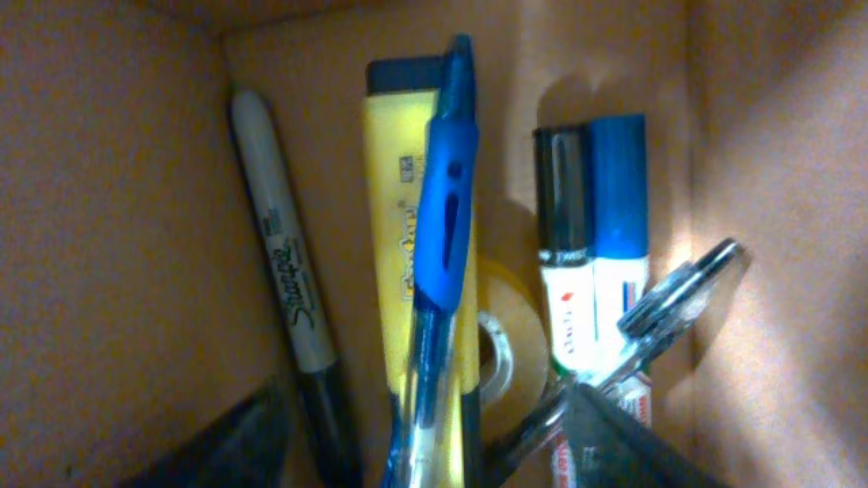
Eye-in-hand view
Question: With respect to the gripper, is the lid at column 616, row 133 located on the left or on the right?
Answer: To line up with the lid at column 616, row 133, the gripper must shift right.

Question: I want to know how far the lid at column 616, row 133 is from the camera.
Answer: The lid at column 616, row 133 appears at a camera distance of 0.110 m.

